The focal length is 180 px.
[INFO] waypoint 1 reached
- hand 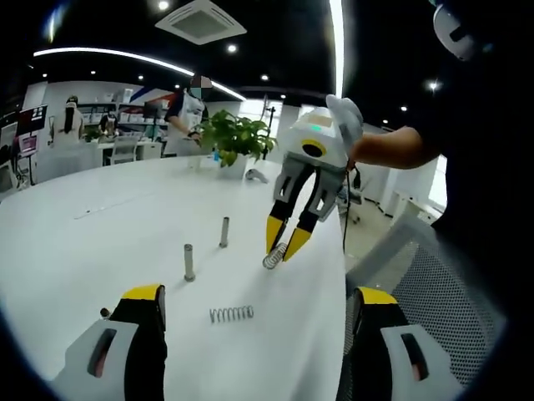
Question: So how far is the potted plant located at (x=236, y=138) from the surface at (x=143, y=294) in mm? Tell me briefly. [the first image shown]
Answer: 776 mm or so.

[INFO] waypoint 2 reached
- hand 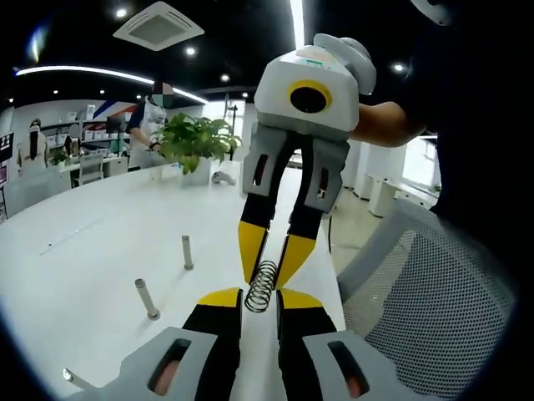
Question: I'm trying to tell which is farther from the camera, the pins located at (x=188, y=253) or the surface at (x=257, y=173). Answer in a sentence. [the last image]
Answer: My answer is the pins located at (x=188, y=253).

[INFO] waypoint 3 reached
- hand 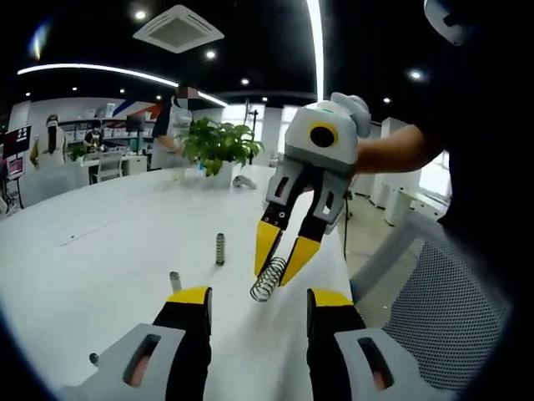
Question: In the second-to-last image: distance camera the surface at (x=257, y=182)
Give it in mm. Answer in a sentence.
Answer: It's roughly 134 mm from the lens.

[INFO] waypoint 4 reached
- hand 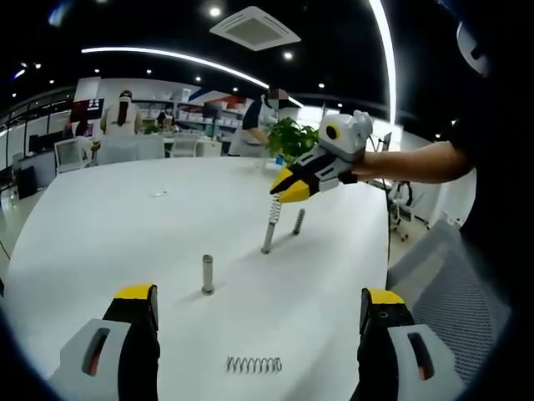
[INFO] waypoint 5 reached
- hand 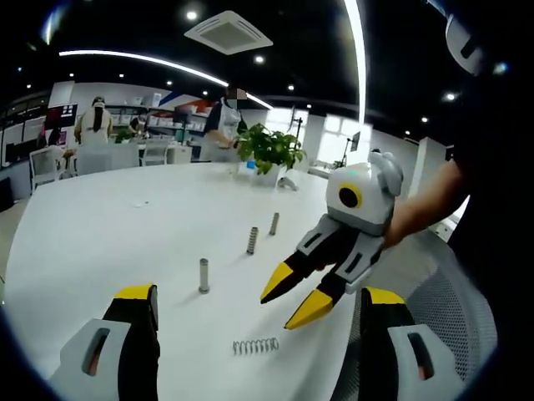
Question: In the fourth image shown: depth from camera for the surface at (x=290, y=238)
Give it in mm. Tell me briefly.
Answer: Around 365 mm.

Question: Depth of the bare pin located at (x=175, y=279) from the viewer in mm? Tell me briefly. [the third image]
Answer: Depth: 167 mm.

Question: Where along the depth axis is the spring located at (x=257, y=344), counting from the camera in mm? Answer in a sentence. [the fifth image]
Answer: The camera is 162 mm from the spring located at (x=257, y=344).

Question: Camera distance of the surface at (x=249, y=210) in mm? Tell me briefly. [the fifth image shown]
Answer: 563 mm, roughly.

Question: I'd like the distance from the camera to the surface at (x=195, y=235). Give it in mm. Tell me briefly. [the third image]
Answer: 366 mm or so.

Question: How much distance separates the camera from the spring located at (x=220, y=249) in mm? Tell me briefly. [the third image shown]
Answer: 278 mm.

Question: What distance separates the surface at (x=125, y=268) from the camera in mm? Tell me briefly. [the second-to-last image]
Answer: Looks like 187 mm.

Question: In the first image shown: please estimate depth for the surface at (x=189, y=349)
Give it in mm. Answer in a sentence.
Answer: It's roughly 125 mm from the lens.

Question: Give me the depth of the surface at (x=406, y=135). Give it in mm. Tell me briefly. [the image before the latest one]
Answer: Estimated at 3352 mm.

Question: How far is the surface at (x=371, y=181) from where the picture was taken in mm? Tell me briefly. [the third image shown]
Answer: Estimated at 4558 mm.

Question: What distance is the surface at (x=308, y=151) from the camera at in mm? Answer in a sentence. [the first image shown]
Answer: That's 178 mm.

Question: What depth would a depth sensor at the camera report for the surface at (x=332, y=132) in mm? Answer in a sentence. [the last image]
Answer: The camera is 4684 mm from the surface at (x=332, y=132).

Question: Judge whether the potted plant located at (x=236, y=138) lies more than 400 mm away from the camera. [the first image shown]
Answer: yes

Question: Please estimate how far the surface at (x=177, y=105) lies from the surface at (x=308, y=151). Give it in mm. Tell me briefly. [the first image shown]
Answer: About 1414 mm apart.

